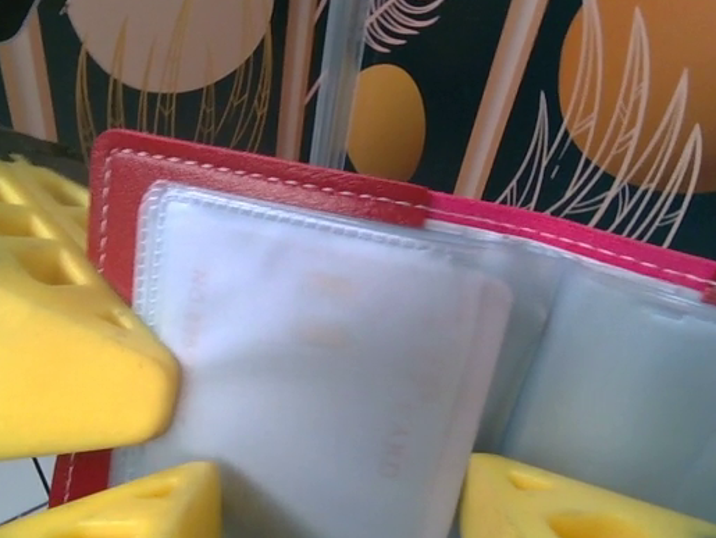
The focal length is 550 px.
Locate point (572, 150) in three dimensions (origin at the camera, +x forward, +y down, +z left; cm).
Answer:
(60.6, -12.7, -22.9)

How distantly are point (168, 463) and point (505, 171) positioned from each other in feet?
2.093

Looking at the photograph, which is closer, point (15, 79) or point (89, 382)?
point (89, 382)

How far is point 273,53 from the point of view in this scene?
2.430 ft

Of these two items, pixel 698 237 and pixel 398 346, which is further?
pixel 698 237

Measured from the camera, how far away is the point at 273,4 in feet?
2.307

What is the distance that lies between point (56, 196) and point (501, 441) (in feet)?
0.327

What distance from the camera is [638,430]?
0.077 meters

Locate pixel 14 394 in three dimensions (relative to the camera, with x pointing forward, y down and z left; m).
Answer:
(0.080, 0.019, 0.052)

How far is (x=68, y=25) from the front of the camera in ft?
1.840

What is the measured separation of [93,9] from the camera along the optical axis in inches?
22.38

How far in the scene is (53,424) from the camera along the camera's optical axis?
0.082 metres

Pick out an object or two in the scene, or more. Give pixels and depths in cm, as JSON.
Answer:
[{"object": "sleeve", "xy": [299, 349], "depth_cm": 8.1}]

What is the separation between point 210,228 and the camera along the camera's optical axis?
85 millimetres

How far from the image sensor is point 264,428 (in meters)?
0.084

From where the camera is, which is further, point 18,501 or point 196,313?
point 18,501

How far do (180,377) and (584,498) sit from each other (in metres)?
0.063

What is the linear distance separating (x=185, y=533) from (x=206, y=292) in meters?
0.035
